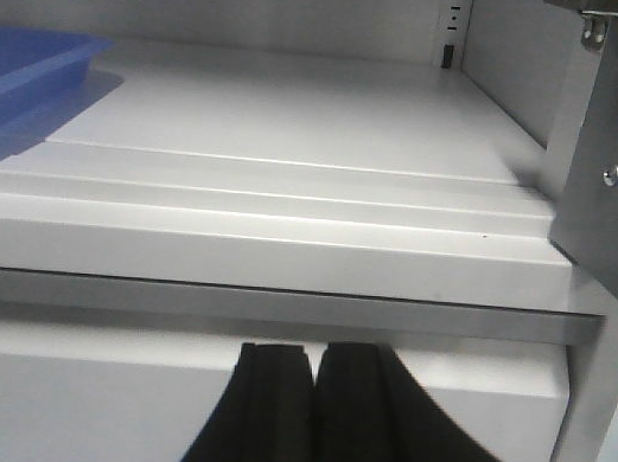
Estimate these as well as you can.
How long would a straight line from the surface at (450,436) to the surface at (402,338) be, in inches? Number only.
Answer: 7
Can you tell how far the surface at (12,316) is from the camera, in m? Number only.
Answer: 0.27
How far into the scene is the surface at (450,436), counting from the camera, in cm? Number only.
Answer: 9
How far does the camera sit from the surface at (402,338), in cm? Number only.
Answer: 27
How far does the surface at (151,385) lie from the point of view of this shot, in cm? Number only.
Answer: 27
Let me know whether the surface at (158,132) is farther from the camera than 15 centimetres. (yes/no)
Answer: Yes.
